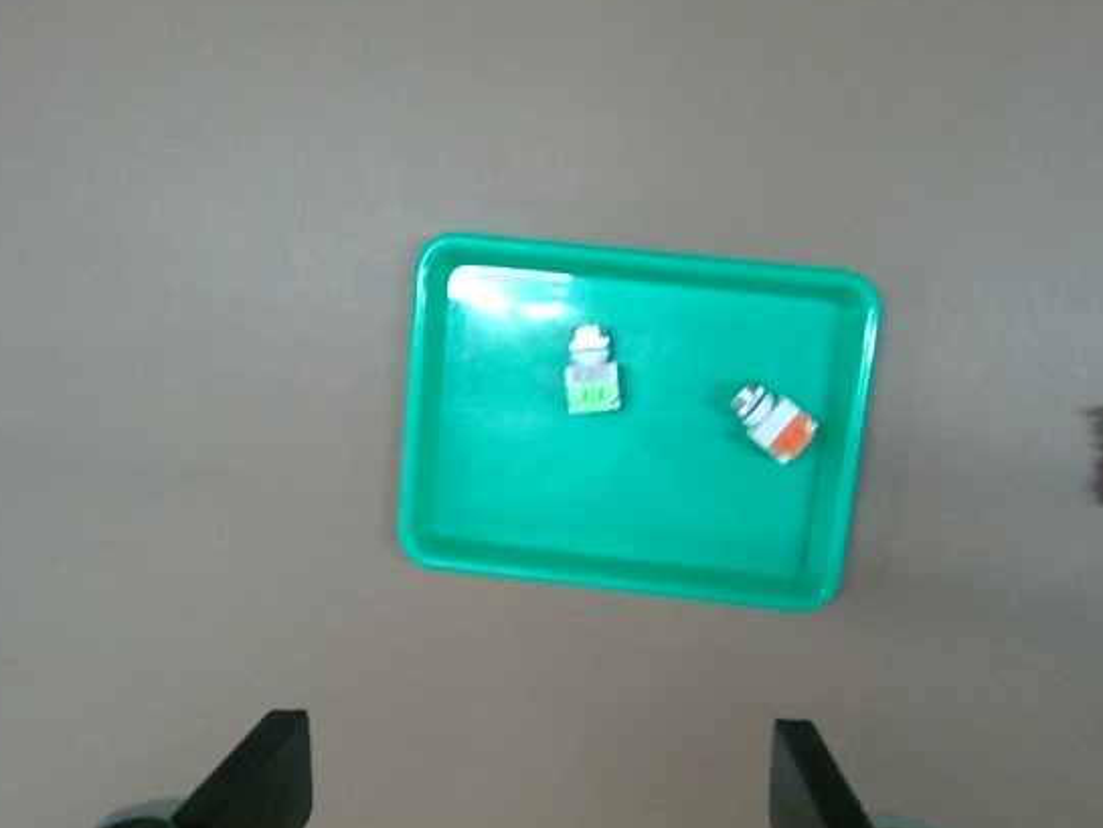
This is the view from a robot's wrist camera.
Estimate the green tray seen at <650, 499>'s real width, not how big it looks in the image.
33.6 centimetres

